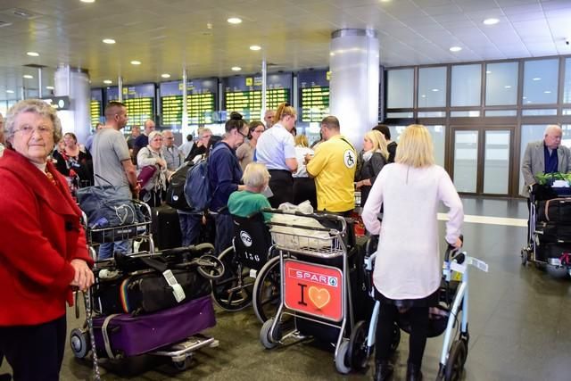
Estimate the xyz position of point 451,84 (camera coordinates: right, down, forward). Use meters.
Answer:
(4.09, -2.62, 12.28)

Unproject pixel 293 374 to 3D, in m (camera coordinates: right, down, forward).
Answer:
(0.05, 1.10, 2.97)

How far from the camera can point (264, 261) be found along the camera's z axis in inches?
142

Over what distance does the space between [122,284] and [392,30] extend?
23.7 feet

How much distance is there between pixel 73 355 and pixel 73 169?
4088 millimetres

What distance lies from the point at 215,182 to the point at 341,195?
1.09m

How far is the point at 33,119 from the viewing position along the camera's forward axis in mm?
1870

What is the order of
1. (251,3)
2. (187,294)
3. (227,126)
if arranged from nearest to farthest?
1. (187,294)
2. (227,126)
3. (251,3)

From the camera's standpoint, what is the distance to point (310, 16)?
7.62 m

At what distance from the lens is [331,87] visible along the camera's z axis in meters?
8.92

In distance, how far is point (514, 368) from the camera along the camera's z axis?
10.0ft

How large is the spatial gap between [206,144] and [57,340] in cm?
512

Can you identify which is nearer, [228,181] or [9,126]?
[9,126]

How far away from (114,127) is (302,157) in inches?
78.1

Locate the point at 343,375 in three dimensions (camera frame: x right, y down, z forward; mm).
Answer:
(348, 1099, 2959)

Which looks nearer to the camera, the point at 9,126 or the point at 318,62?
the point at 9,126

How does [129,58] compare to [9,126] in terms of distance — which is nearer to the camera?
[9,126]

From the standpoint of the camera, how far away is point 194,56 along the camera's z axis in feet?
36.0

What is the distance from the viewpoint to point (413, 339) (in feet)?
8.66

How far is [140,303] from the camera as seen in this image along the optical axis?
2.77 metres

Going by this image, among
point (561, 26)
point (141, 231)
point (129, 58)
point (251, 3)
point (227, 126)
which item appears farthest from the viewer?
point (129, 58)

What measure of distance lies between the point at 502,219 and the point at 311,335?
662 centimetres

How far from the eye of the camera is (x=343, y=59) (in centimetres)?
863
